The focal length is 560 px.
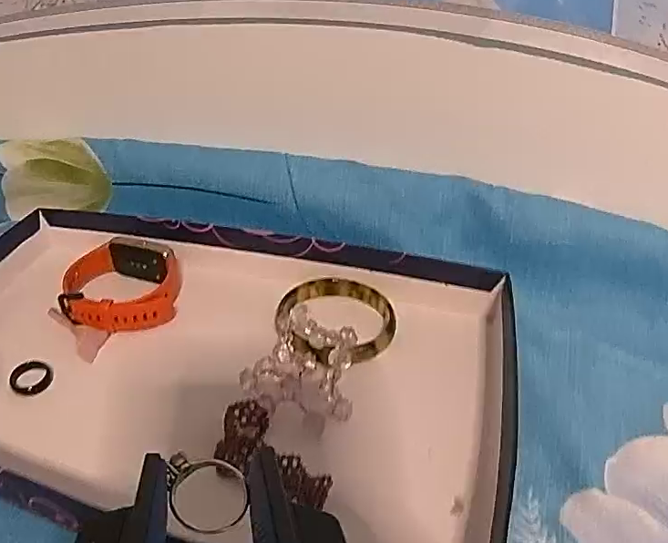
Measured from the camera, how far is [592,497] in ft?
0.681

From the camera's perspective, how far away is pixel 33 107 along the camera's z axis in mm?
408

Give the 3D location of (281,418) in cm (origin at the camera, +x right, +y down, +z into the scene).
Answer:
(-2.2, 6.3, 23.3)

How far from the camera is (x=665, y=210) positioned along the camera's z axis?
13.00 inches

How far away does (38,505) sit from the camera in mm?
172

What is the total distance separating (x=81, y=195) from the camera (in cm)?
41.0

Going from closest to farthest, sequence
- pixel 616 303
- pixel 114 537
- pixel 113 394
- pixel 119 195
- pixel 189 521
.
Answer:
pixel 114 537 → pixel 189 521 → pixel 113 394 → pixel 616 303 → pixel 119 195

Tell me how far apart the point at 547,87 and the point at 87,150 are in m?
0.335

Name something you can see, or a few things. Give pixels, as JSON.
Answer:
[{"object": "silver ring", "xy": [206, 497]}]

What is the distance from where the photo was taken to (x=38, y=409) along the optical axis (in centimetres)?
22.6

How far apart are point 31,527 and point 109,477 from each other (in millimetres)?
39

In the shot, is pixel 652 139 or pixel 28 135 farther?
pixel 28 135

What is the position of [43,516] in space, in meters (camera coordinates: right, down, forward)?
(-0.108, 0.093, 0.176)

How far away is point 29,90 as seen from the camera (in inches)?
15.78

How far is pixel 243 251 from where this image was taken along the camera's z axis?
1.041 feet

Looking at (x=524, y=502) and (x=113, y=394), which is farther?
(x=113, y=394)

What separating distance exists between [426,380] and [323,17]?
0.226m

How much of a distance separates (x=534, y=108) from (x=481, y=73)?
3.9 centimetres
